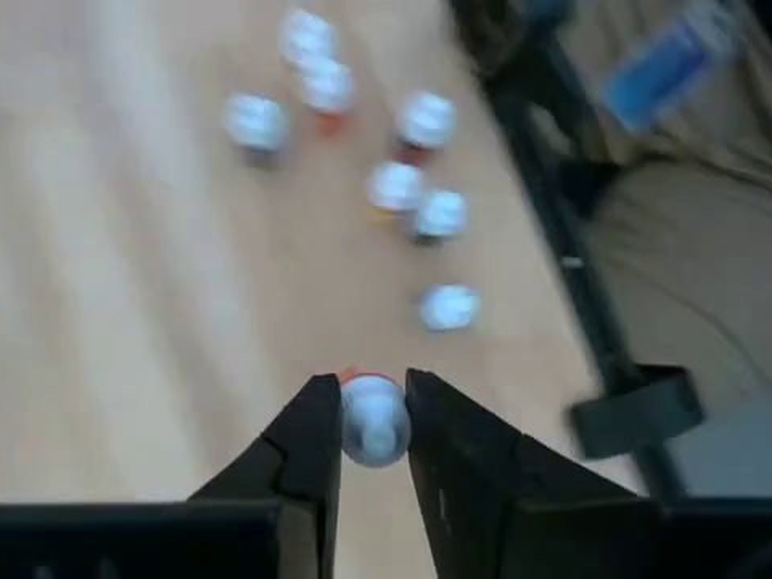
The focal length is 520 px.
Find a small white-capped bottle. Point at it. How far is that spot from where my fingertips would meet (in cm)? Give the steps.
Where the fingertips would meet: pixel (367, 386), depth ≈ 11.0 cm
Small white-capped bottle: pixel (377, 423), depth ≈ 9.4 cm
Forward = object depth - fingertip depth = 9.4 - 11.0 = -1.6 cm
Right of the fingertips ≈ 0.0 cm
Down from the fingertips ≈ 0.4 cm
Distance = √(forward² + right² + down²) = √((-1.6)² + 0.0² + 0.4²) = 1.6 cm
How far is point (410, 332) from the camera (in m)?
0.241
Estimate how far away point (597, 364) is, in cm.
24.3
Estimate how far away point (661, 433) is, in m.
0.233
